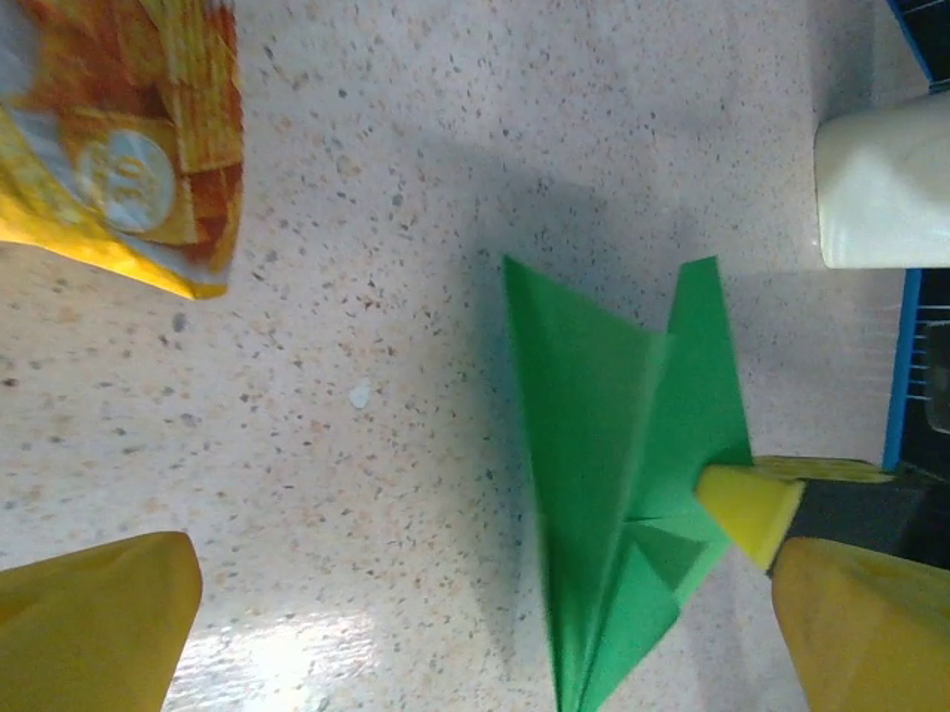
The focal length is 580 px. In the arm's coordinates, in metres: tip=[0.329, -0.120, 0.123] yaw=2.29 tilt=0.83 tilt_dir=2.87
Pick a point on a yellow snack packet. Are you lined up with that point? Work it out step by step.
Yellow snack packet: pixel (126, 134)
Going straight down, the gripper lands at: (237, 451)
Gap right in the image ≈ -0.036 m
Gap up in the image ≈ 0.078 m
Image right, in the arm's axes = (cos(yaw), sin(yaw)) = (cos(2.29), sin(2.29)) = (-0.659, 0.752)
Image up, in the arm's axes = (-sin(yaw), cos(yaw)) = (-0.752, -0.659)
Move = gap right × image right + gap up × image up = -0.036 × (-0.659, 0.752) + 0.078 × (-0.752, -0.659) = (-0.035, -0.078) m
Goal = tip + move = (0.329, -0.120) + (-0.035, -0.078) = (0.294, -0.198) m
Length of the move = √((-0.035)² + (-0.078)²) = 0.085 m
Lined up (within 0.02 m)? 0.085 ≥ 0.02, so no
